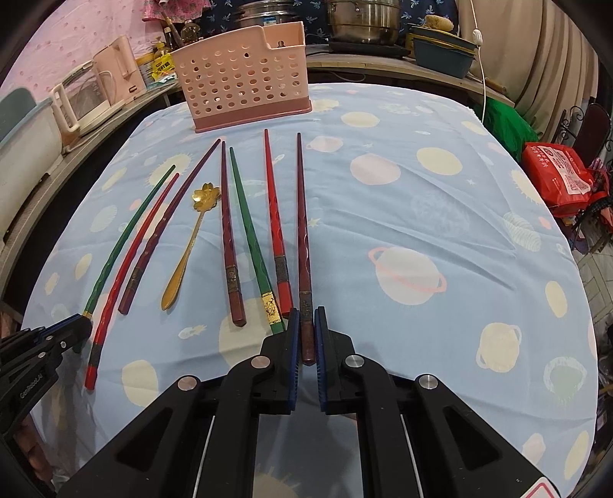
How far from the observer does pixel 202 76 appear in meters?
0.231

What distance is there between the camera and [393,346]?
116mm

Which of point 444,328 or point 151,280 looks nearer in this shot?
point 444,328

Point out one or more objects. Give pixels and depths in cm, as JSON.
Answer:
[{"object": "gold spoon", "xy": [191, 245], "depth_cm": 17.0}, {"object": "pink perforated holder", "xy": [245, 76], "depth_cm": 24.1}, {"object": "dark maroon chopstick", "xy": [302, 230], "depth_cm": 16.5}]

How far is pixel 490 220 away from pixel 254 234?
0.643 ft

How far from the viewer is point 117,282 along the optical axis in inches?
6.07

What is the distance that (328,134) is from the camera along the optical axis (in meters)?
0.247

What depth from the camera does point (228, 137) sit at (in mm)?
271

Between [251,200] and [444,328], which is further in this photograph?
[251,200]

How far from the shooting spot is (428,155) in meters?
0.213

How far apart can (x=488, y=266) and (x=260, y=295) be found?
0.160 m

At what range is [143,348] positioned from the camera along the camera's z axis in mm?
123

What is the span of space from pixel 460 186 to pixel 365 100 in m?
0.234

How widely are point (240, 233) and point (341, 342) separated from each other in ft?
0.381

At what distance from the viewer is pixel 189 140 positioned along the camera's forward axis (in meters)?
0.288

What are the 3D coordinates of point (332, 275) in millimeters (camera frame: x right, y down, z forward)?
(15, 11, 144)

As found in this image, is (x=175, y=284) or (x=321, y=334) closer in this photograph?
(x=321, y=334)

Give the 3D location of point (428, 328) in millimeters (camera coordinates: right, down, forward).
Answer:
(68, 41, 119)
